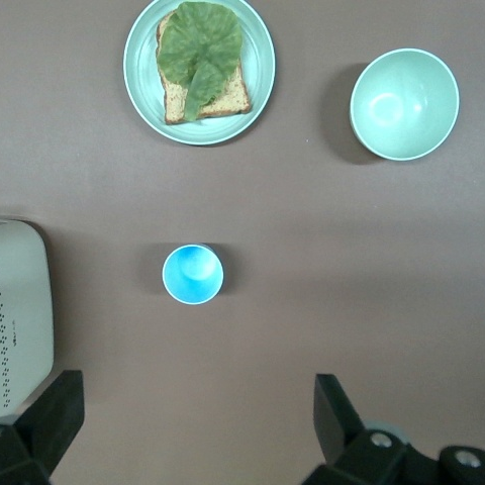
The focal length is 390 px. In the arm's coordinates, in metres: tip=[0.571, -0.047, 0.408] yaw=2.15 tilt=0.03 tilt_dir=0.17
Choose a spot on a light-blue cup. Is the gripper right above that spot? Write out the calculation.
Light-blue cup: pixel (193, 270)
Where the gripper would land: (221, 255)
Gap right in the image ≈ -0.041 m
Gap up in the image ≈ -0.021 m
Image right, in the arm's axes = (cos(yaw), sin(yaw)) = (cos(2.15), sin(2.15)) = (-0.547, 0.837)
Image up, in the arm's axes = (-sin(yaw), cos(yaw)) = (-0.837, -0.547)
Move = gap right * image right + gap up * image up = -0.041 * (-0.547, 0.837) + (-0.021) * (-0.837, -0.547) = (0.040, -0.023) m
New position = tip + move = (0.571, -0.047) + (0.040, -0.023) = (0.611, -0.070) m
Length of the move = sqrt(0.040^2 + (-0.023)^2) = 0.046 m
Lined up (within 0.02 m)? 0.046 >= 0.02, so no
